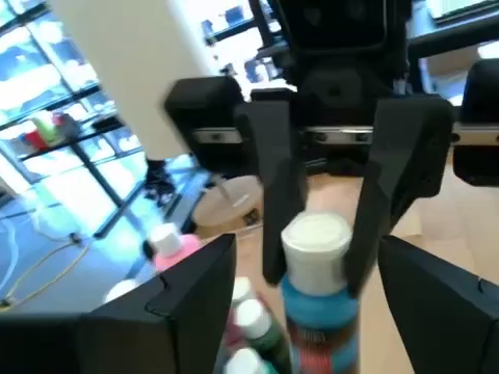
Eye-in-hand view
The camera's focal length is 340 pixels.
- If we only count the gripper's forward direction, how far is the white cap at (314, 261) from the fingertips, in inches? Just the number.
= 0.2
